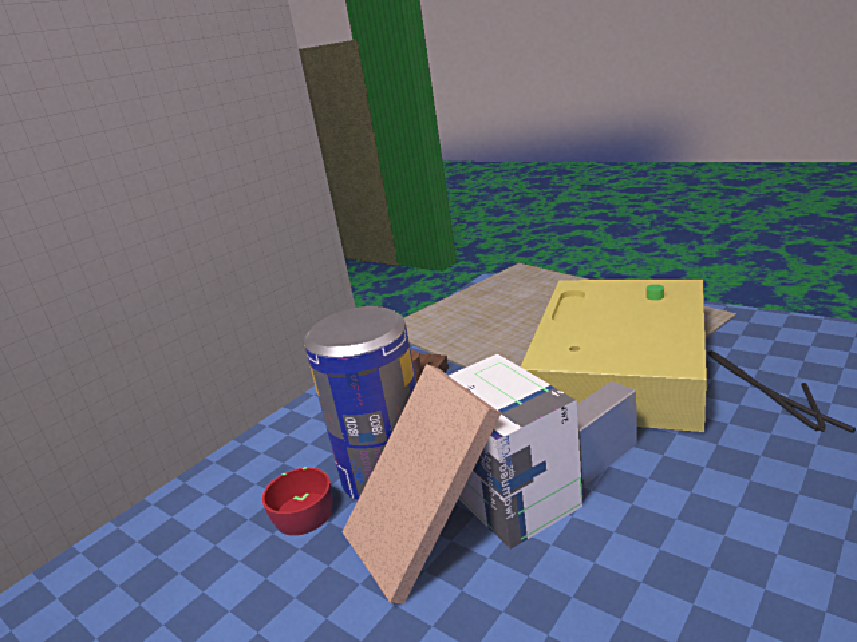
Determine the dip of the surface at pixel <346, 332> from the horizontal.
0°

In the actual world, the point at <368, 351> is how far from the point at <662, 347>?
230 millimetres

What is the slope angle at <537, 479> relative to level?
90°

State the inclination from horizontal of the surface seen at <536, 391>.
0°

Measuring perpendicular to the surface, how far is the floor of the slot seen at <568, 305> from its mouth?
6 millimetres

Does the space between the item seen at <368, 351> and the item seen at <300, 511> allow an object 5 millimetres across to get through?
yes

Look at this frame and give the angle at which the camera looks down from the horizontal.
25°

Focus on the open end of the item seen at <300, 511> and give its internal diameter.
42 millimetres

